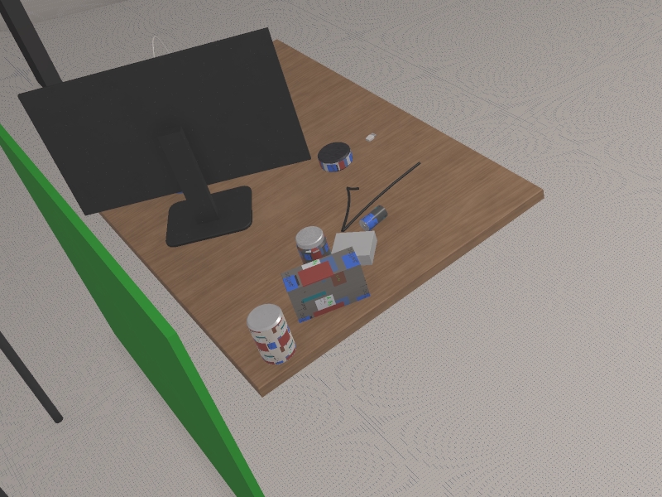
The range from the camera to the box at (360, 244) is 2.0 metres.
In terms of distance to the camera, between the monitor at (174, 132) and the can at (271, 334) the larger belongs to the monitor.
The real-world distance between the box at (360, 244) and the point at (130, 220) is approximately 0.7 metres.
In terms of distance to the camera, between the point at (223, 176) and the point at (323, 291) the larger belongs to the point at (223, 176).
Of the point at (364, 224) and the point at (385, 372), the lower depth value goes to the point at (364, 224).
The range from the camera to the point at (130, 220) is 2.4 metres.
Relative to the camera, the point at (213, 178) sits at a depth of 2.2 metres.
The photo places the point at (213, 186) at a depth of 2.4 metres.
